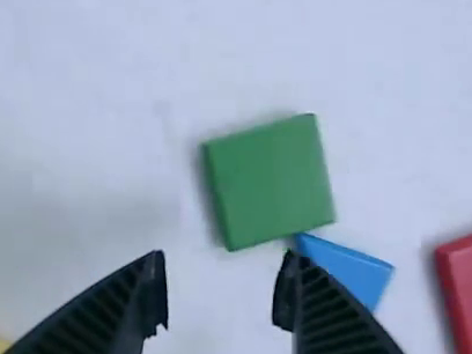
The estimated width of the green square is 3.6cm.
